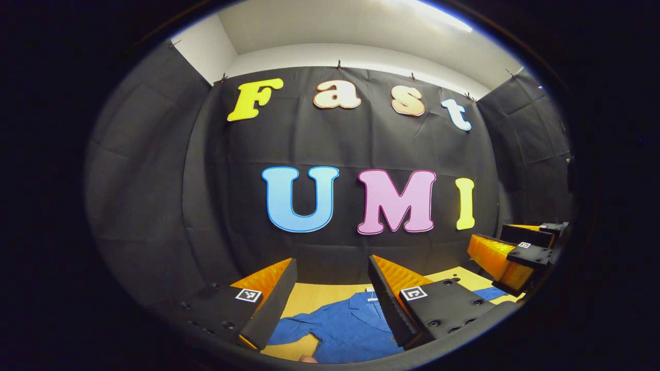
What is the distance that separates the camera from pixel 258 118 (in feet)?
2.247

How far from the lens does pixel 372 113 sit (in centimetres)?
67.4

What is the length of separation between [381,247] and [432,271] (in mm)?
389

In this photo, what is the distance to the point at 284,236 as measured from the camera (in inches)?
26.62

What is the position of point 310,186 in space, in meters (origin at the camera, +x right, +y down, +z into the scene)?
(-0.077, -0.013, 0.683)

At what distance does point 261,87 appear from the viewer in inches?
27.87

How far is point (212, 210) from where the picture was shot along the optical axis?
0.658 metres

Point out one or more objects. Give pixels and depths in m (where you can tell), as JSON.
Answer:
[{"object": "blue shirt", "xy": [346, 330]}, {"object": "yellow table", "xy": [315, 296], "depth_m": 0.556}]

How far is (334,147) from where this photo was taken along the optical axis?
0.683m

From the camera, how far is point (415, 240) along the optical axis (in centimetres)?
65.7

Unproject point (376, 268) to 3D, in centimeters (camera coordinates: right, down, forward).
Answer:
(3.9, 7.3, 11.7)

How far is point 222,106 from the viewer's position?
70.7 cm

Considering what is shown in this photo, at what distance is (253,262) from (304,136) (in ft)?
2.369

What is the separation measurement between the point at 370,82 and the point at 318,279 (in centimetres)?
117.4

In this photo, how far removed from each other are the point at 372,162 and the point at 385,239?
0.389 metres
